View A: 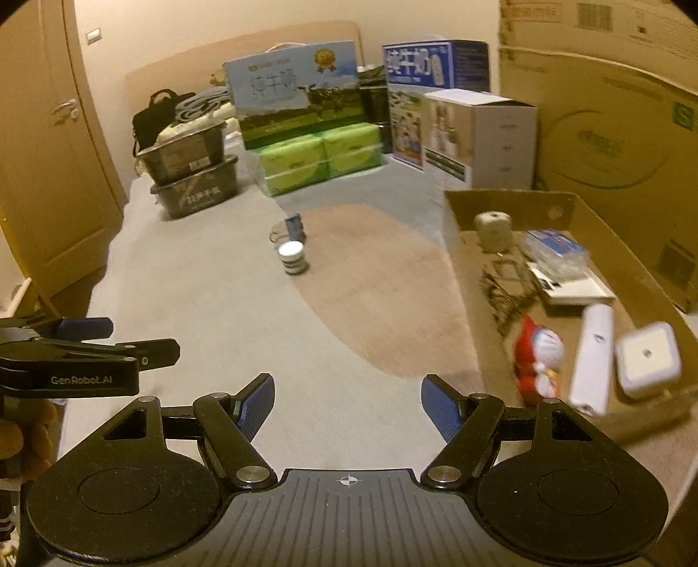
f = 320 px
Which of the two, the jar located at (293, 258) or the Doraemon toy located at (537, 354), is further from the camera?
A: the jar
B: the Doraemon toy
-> A
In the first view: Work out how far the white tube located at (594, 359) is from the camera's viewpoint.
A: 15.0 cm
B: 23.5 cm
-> B
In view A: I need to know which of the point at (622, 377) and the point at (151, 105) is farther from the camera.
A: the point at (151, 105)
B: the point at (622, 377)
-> A
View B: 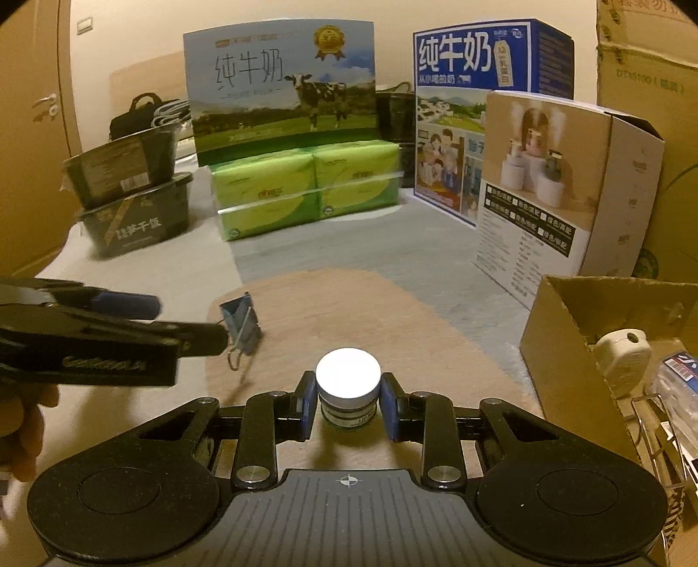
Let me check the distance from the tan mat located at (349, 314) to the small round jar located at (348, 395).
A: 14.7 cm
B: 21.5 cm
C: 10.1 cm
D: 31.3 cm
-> A
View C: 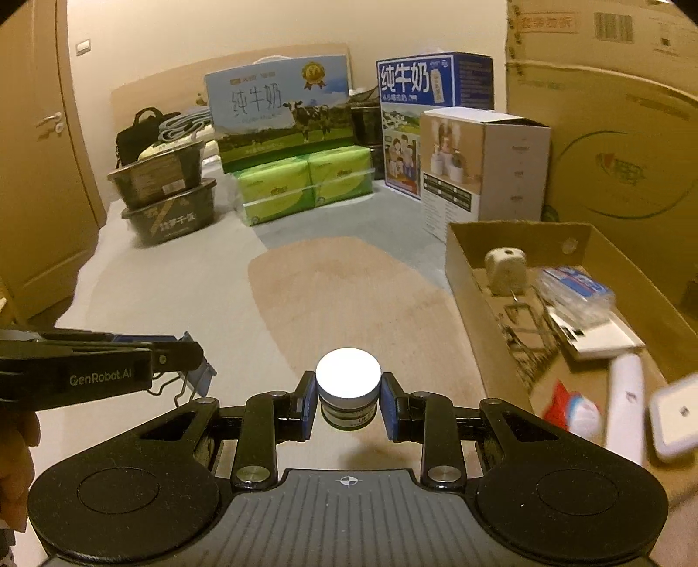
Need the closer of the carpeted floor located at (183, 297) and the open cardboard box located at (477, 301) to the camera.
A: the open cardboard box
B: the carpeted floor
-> A
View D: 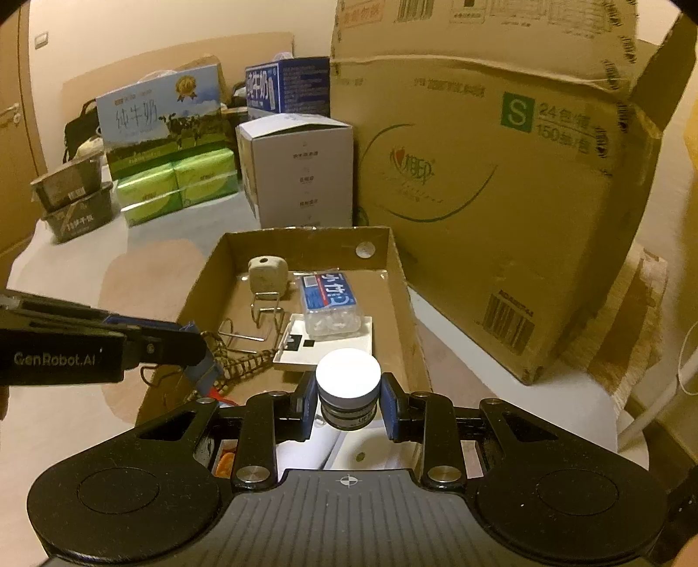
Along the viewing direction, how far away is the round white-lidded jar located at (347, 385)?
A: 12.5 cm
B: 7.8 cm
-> A
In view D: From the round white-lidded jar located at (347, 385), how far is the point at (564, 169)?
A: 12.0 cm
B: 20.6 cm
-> B
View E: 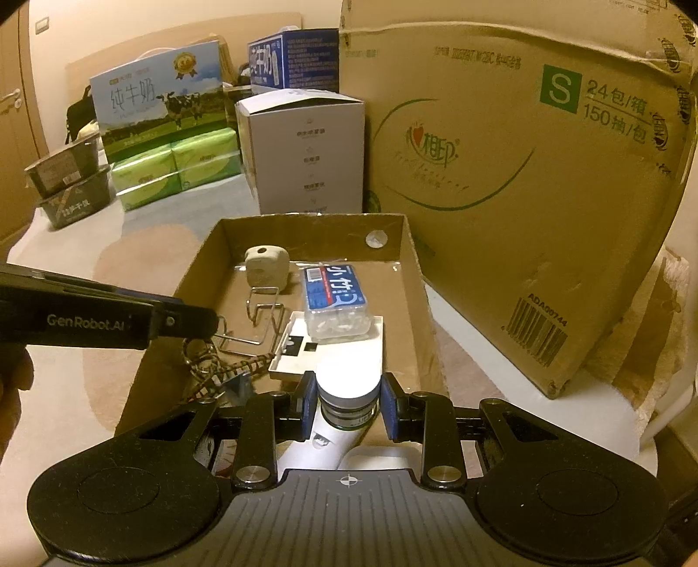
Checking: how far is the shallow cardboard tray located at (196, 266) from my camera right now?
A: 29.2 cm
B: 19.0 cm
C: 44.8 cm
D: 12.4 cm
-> A
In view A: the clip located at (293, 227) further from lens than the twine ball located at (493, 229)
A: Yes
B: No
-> A
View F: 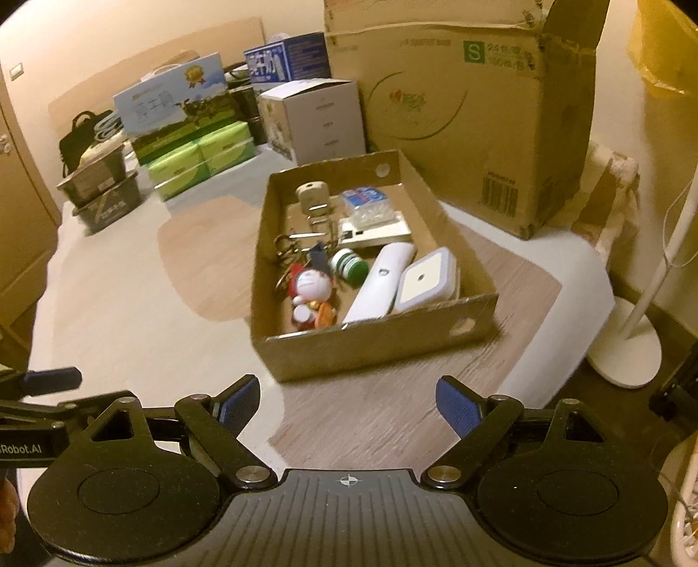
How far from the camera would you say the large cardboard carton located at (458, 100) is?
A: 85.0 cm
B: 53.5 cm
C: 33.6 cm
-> C
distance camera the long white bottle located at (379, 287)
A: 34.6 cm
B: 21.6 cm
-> A
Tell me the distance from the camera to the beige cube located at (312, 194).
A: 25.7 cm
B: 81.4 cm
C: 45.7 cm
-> C
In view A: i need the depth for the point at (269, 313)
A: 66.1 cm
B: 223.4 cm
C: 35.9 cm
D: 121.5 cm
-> C
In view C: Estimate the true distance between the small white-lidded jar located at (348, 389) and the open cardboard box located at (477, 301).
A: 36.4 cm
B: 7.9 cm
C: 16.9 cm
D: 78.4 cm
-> C
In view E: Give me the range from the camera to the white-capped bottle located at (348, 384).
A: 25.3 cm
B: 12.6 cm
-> B
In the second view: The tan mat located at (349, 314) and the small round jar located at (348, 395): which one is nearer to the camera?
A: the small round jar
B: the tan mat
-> A
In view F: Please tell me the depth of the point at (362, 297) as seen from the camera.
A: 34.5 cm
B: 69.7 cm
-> A
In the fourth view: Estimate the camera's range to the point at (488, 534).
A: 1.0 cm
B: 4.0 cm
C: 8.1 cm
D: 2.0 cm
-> B
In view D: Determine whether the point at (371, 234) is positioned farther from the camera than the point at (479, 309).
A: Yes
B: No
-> A
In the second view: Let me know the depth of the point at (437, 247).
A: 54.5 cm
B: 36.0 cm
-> B
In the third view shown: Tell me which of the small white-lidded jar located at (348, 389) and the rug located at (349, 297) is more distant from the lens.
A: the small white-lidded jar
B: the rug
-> B
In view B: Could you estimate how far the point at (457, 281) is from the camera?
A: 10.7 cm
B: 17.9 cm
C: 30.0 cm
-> C
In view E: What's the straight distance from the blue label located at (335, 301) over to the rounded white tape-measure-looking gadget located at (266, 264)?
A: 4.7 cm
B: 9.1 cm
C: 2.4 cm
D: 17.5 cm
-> B
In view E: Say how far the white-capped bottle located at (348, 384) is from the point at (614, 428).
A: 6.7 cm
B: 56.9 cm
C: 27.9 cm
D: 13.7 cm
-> C
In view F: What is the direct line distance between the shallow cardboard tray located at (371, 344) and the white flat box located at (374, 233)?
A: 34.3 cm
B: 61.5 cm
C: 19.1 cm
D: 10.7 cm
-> C
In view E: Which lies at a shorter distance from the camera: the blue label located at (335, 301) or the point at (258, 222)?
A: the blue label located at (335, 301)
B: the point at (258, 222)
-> A
